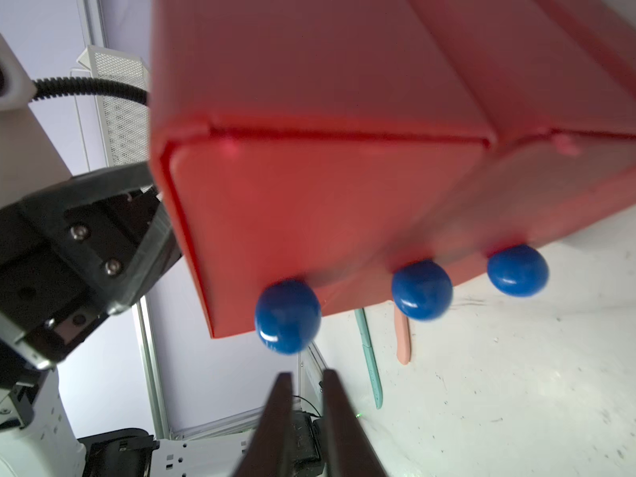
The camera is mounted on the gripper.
Question: What is the distance between the camera and the spot at [181, 382]? (in centimetres) Digits only.
Answer: 70.9

Question: What is the depth value of the top knob at [287, 316]? (in centimetres) Digits only.
Answer: 11.3

Question: Which one is less deep in the scene, the spot at [500, 417] or the spot at [605, 79]?
Answer: spot at [605, 79]

Question: The spot at [605, 79] to the spot at [401, 261], how far? (in centimetres) Digits only.
Answer: 8.7

Question: Pick the nearer of the spot at [401, 261] and the spot at [338, 410].
Answer: spot at [338, 410]

Question: Which of the spot at [446, 276] and the spot at [581, 298] is at the greater distance from the camera?
Answer: spot at [581, 298]

